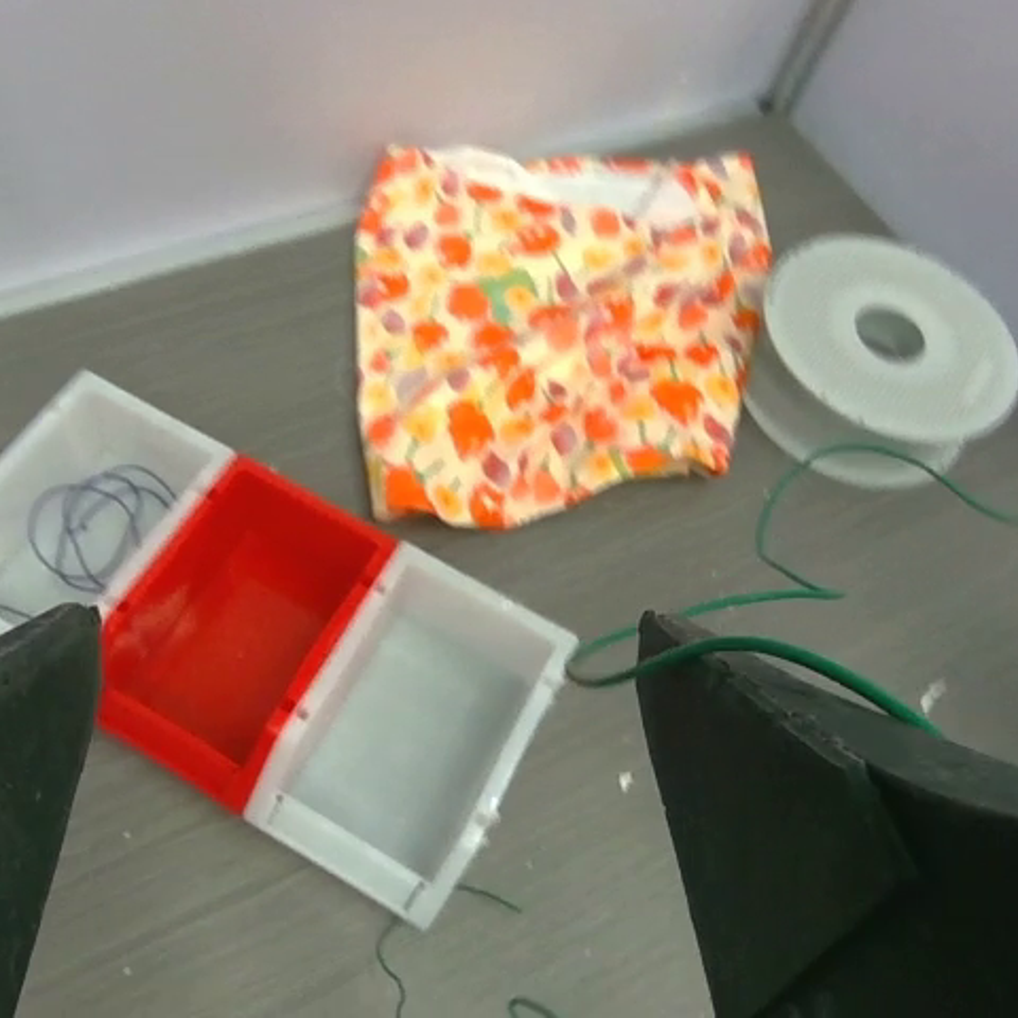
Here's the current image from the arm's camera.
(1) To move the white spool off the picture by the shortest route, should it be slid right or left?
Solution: Right.
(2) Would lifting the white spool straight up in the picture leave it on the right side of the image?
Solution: Yes.
